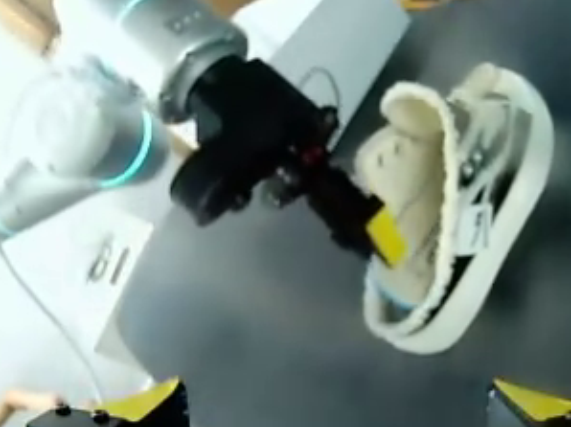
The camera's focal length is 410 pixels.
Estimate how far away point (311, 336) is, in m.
0.382
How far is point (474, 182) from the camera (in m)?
0.256
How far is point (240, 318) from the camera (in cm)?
46.1
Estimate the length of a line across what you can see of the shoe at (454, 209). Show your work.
True size ≈ 13.0 cm
Opposite edges: (358, 161), (514, 239)
Size in the image = √((514 - 358)² + (239 - 161)²) = 174 px
